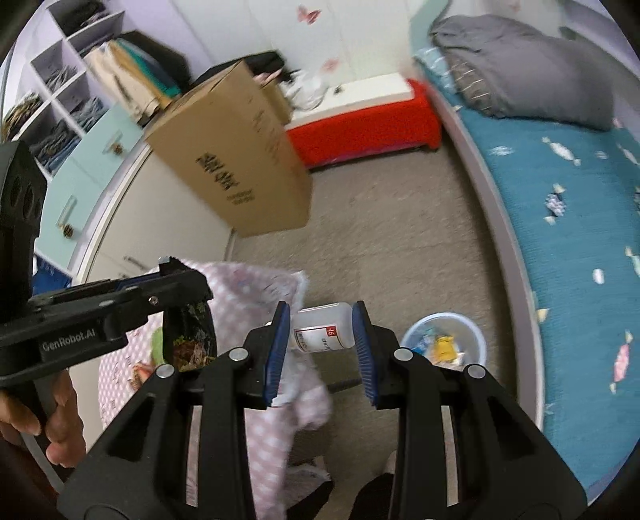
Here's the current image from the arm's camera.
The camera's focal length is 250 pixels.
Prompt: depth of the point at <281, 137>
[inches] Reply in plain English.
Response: The point at <281, 137> is at a depth of 43.1 inches.

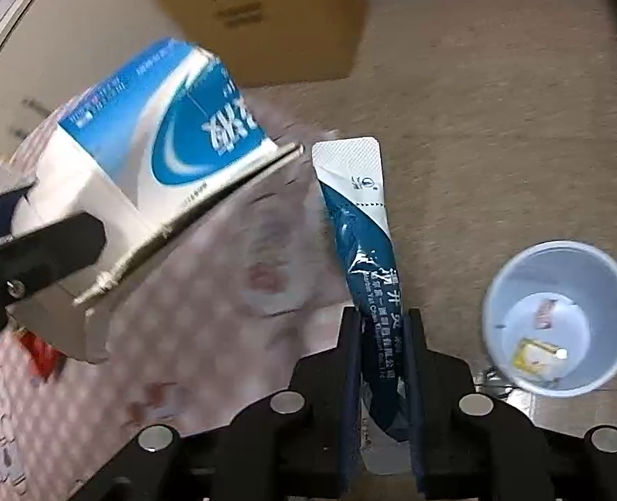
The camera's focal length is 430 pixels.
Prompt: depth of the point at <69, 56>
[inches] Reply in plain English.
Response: The point at <69, 56> is at a depth of 32.9 inches.

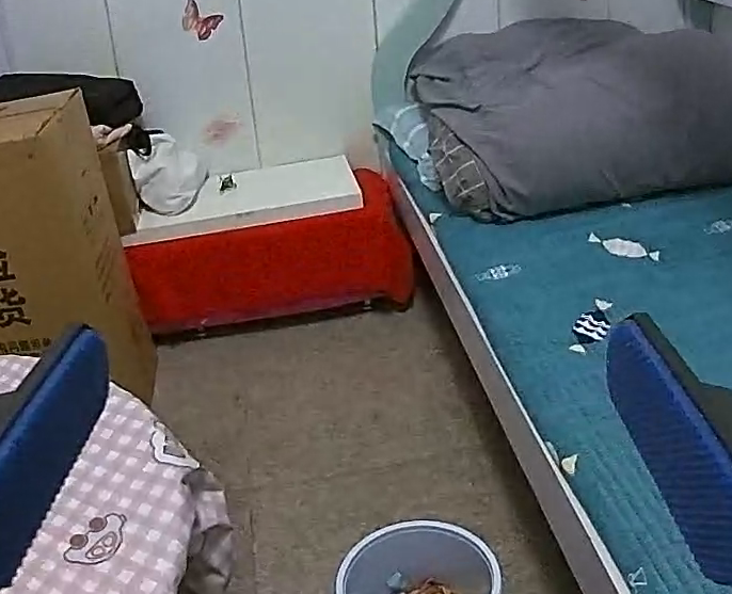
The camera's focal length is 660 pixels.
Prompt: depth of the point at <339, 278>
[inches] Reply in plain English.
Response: The point at <339, 278> is at a depth of 74.4 inches.

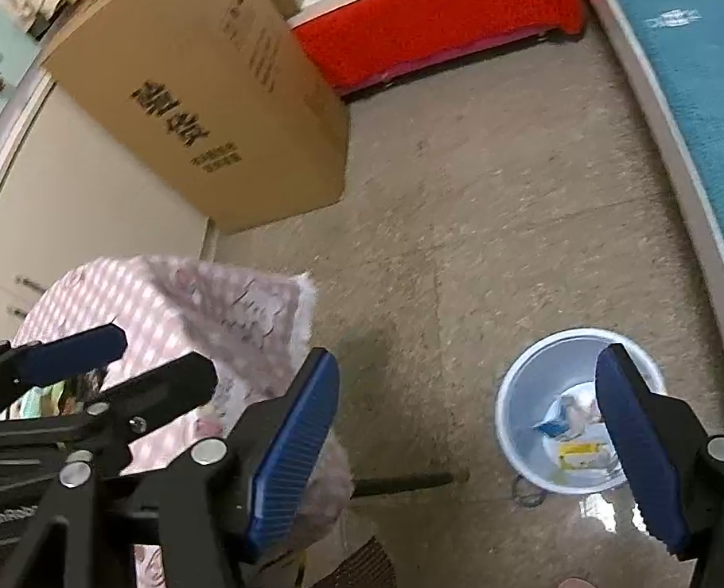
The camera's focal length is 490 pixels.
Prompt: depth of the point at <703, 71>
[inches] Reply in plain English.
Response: The point at <703, 71> is at a depth of 21.5 inches.

